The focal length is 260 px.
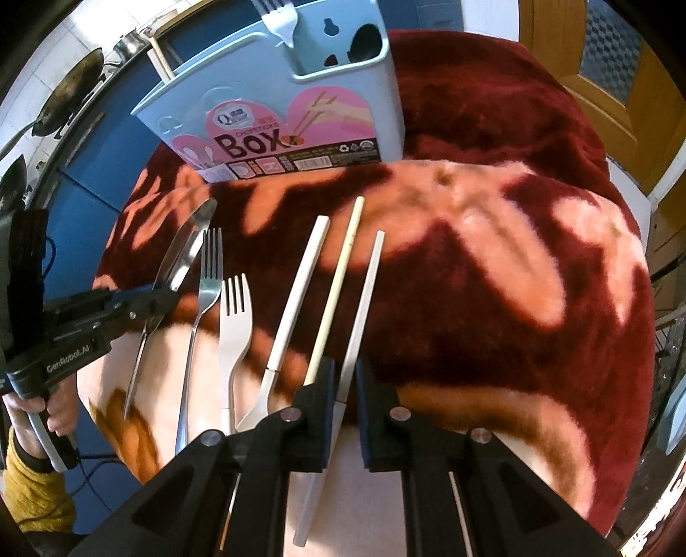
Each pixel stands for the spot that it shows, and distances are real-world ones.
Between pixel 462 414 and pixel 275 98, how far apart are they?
0.615 ft

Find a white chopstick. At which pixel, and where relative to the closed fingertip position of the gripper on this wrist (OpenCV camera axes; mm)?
(365, 300), offset (9, -35, -1)

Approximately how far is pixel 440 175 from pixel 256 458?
16.0 centimetres

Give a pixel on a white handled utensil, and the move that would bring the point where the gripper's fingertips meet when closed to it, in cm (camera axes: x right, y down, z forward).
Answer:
(296, 300), offset (-2.5, -3.5, 0.3)

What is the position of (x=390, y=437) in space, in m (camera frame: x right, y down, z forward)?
(0.014, 0.042, 0.070)

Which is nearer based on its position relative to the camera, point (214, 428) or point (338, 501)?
point (338, 501)

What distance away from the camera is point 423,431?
0.068 m

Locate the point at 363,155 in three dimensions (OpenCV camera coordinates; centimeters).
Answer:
(1.3, -9.4, 15.6)

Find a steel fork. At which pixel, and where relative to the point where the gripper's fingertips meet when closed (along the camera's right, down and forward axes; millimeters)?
(206, 291), offset (-94, -40, 32)

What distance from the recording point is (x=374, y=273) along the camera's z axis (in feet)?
0.432

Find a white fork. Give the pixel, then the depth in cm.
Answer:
(234, 317), 14.8 cm

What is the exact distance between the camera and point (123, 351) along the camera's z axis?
18.1 centimetres

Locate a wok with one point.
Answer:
(64, 103)

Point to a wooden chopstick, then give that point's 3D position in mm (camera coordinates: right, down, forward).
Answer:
[335, 291], at (-4, -3, 132)

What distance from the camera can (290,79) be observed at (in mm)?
100

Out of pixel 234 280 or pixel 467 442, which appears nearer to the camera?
pixel 467 442

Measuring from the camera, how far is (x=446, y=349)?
0.111 metres

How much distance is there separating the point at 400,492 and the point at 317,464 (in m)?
0.064

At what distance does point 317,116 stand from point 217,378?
6.52 inches

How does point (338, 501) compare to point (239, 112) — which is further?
point (239, 112)

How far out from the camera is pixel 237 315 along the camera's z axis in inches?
5.81

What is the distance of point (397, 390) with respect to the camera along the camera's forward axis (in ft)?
0.367

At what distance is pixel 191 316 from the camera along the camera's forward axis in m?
0.161
